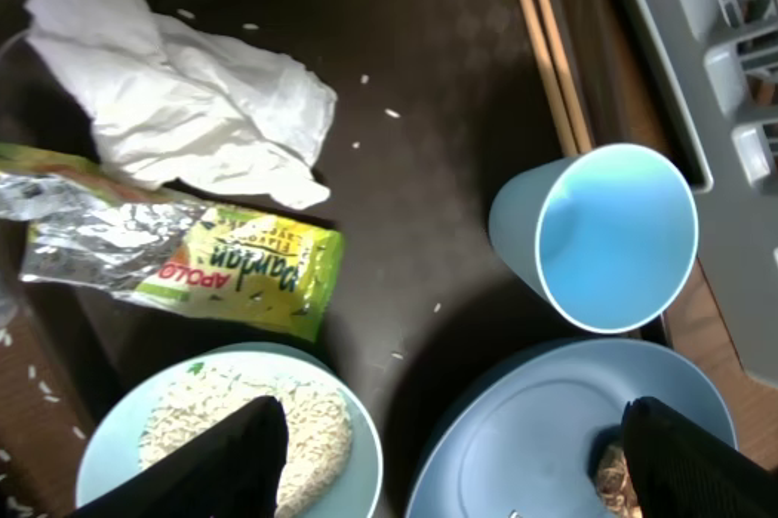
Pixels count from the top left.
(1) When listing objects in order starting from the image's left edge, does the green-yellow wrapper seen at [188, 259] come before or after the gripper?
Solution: before
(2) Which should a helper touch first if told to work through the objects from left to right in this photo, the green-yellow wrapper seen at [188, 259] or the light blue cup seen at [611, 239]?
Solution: the green-yellow wrapper
